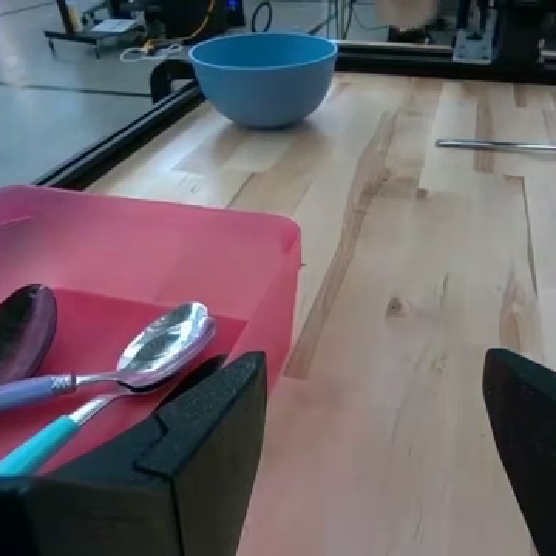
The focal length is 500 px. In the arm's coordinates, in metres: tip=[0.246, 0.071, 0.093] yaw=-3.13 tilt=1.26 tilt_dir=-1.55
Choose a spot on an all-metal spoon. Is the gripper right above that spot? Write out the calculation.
All-metal spoon: pixel (8, 346)
Where the gripper would land: below the picture
Error right in the picture ≈ -0.172 m
Error up in the picture ≈ 0.099 m
Picture right, in the arm's axes = (cos(yaw), sin(yaw)) = (cos(-3.13), sin(-3.13)) = (-1.000, -0.012)
Picture up, in the arm's axes = (-sin(yaw), cos(yaw)) = (0.012, -1.000)
Move = error right · picture right + error up · picture up = -0.172 · (-1.000, -0.012) + 0.099 · (0.012, -1.000) = (0.173, -0.097) m
Target = tip + move = (0.246, 0.071) + (0.173, -0.097) = (0.419, -0.026) m
Length of the move = √(0.173² + (-0.097)²) = 0.198 m
Lined up (within 0.02 m)? 0.198 ≥ 0.02, so no
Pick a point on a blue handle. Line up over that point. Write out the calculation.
Blue handle: pixel (22, 462)
Where the gripper would land: below the picture
Error right in the picture ≈ -0.137 m
Error up in the picture ≈ 0.039 m
Picture right, in the arm's axes = (cos(yaw), sin(yaw)) = (cos(-3.13), sin(-3.13)) = (-1.000, -0.012)
Picture up, in the arm's axes = (-sin(yaw), cos(yaw)) = (0.012, -1.000)
Move = error right · picture right + error up · picture up = -0.137 · (-1.000, -0.012) + 0.039 · (0.012, -1.000) = (0.137, -0.037) m
Target = tip + move = (0.246, 0.071) + (0.137, -0.037) = (0.383, 0.034) m
Length of the move = √(0.137² + (-0.037)²) = 0.142 m
Lined up before the move (within 0.02 m)? 0.142 ≥ 0.02, so no
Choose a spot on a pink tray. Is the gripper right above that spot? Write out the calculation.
Pink tray: pixel (132, 257)
Where the gripper would land: below the picture
Error right in the picture ≈ -0.126 m
Error up in the picture ≈ 0.160 m
Picture right, in the arm's axes = (cos(yaw), sin(yaw)) = (cos(-3.13), sin(-3.13)) = (-1.000, -0.012)
Picture up, in the arm's axes = (-sin(yaw), cos(yaw)) = (0.012, -1.000)
Move = error right · picture right + error up · picture up = -0.126 · (-1.000, -0.012) + 0.160 · (0.012, -1.000) = (0.128, -0.158) m
Target = tip + move = (0.246, 0.071) + (0.128, -0.158) = (0.374, -0.087) m
Length of the move = √(0.128² + (-0.158)²) = 0.203 m
Lined up (within 0.02 m)? 0.203 ≥ 0.02, so no
